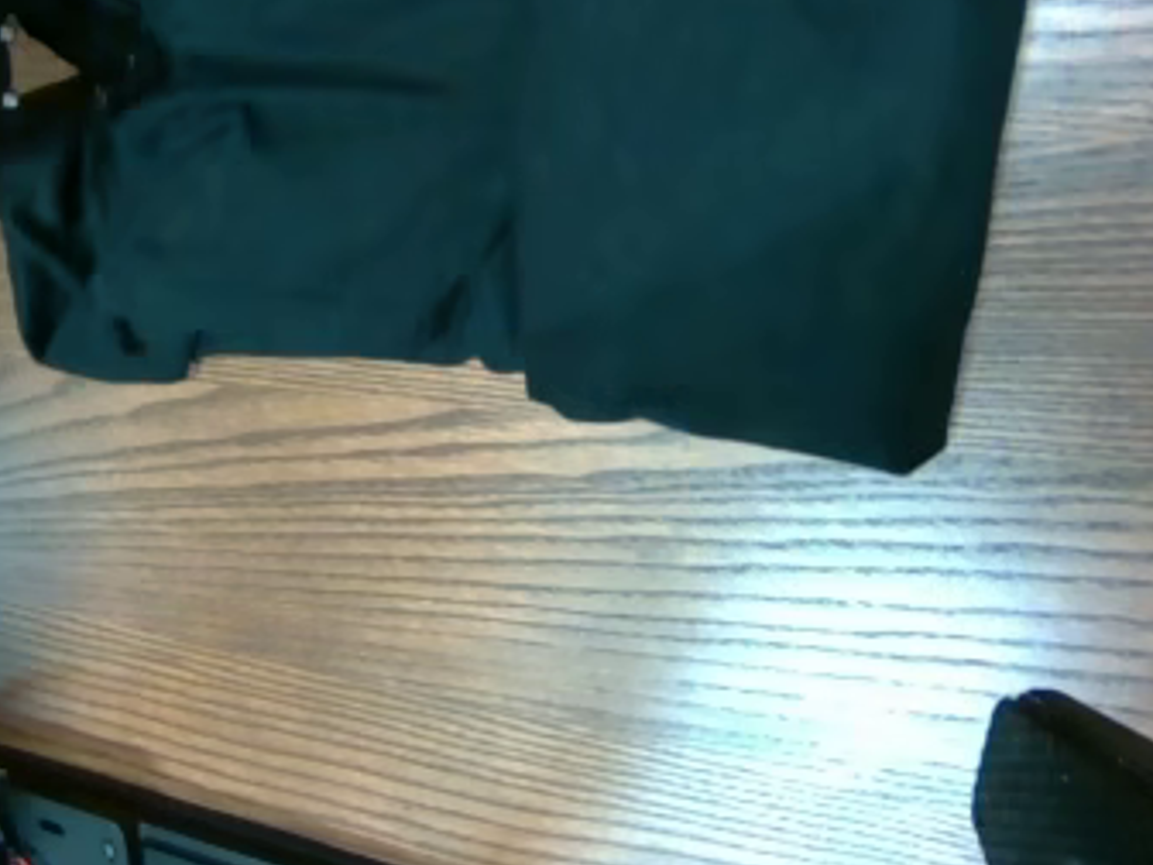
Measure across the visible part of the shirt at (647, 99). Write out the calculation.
Real size ~ 28.4 cm
Edges: (108, 99), (1007, 99)
Size in pixels = 1007 - 108 = 899 px
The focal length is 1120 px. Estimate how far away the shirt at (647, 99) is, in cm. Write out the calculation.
Distance from the camera = focal length * real size / size in pixels = 1120 * 28.4 / 899 = 35.4 cm
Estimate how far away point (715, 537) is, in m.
0.364
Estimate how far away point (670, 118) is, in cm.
31.3
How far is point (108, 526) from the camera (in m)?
0.491
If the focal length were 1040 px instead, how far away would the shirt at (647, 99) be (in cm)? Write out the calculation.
Distance from the camera = focal length * real size / size in pixels = 1040 * 28.4 / 899 = 32.9 cm
